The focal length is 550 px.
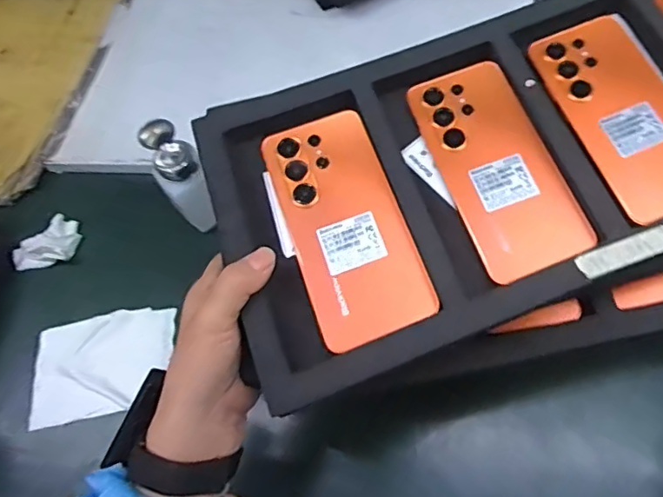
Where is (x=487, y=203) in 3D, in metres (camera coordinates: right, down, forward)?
(0.109, -0.031, 0.368)

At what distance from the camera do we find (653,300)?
0.376 m

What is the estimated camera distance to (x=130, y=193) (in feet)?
2.128

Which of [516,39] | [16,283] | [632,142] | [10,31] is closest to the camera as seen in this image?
[632,142]

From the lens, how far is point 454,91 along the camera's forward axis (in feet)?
1.325

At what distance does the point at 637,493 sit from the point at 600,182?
28.1cm

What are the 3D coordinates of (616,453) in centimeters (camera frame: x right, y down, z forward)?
(25.1, 17.9, 46.4)

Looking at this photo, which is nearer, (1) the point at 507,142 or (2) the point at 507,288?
(2) the point at 507,288

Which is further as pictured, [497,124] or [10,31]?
[10,31]

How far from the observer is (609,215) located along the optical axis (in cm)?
34.5

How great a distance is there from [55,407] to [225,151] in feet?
1.068

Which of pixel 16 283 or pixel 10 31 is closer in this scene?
pixel 16 283

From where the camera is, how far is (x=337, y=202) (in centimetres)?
38.7

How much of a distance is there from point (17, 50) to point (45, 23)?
0.052 metres

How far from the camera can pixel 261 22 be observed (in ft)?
2.451

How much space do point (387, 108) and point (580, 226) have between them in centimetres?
16.5

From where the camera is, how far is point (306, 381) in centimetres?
34.2

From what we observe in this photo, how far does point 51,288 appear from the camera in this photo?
2.043 feet

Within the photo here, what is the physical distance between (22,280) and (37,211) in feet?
0.262

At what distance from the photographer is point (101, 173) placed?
0.663 m

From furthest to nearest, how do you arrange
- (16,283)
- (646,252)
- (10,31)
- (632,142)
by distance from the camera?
(10,31)
(16,283)
(632,142)
(646,252)

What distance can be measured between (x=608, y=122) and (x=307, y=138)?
0.725 feet

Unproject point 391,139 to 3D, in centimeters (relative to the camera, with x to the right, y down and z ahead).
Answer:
(4.6, -8.2, 40.0)
